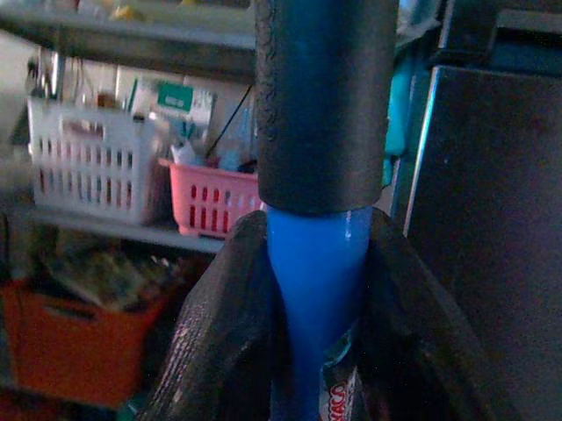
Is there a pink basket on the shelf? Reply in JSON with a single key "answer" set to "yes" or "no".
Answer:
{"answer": "yes"}
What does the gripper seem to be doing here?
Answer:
Gripping a blue cylindrical object
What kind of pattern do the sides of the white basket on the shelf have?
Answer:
Its sides have rows of narrow vertical slots.
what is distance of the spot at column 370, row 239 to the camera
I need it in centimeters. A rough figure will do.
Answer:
8 centimeters.
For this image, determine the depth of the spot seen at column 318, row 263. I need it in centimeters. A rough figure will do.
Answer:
6 centimeters.
